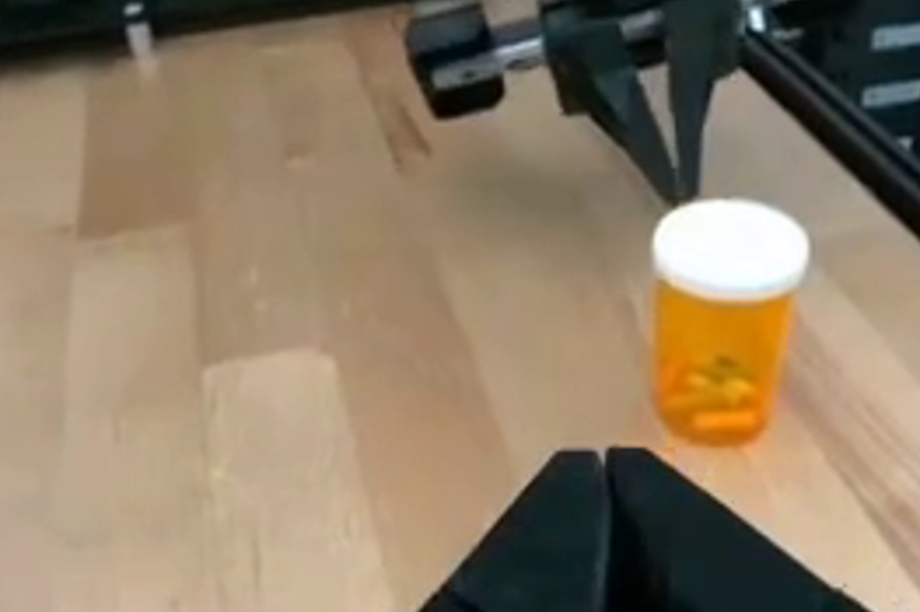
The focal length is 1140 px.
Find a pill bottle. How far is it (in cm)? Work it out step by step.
Location: (725, 243)
Edge pixels: (731, 201), (731, 442)
Apparent size = 442 - 201 = 241 px
True size ≈ 7.5 cm
Depth = focal length × true size / apparent size = 1140 × 7.5 / 241 = 35.5 cm
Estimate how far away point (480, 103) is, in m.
0.485
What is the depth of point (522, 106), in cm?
55.4
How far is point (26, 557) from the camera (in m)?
0.332
